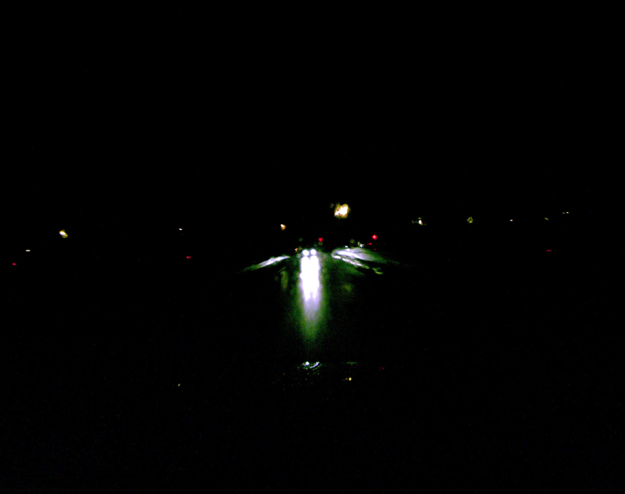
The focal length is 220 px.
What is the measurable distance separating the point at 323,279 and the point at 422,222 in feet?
194

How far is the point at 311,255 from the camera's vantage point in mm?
38192

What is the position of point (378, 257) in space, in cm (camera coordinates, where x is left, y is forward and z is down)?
(-364, 1230, 45)

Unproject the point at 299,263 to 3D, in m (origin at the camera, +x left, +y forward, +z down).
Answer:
(1.44, 22.94, 1.49)

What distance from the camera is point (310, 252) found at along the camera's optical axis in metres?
38.1

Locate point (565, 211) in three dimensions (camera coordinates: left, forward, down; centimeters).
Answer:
(-2817, 2453, -425)

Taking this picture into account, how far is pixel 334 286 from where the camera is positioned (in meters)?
9.11

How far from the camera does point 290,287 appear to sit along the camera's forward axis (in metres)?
9.23

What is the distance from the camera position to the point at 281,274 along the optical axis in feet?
46.6

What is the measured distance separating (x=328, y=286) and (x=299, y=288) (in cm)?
129

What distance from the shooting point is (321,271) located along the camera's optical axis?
15.2m

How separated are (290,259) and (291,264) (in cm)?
634

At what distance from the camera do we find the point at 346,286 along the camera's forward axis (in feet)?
29.3

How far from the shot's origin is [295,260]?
2984 cm

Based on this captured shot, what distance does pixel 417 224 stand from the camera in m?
60.5
